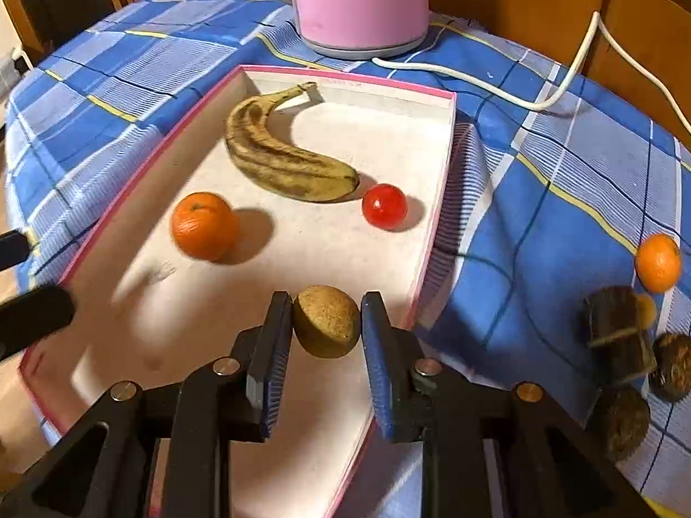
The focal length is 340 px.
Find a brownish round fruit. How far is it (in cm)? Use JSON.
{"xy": [325, 312], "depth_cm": 11.0}
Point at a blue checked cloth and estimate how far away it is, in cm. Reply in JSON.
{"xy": [553, 197], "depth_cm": 20.0}
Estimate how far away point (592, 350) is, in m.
0.139
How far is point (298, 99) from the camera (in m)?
0.273
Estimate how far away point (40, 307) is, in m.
0.084
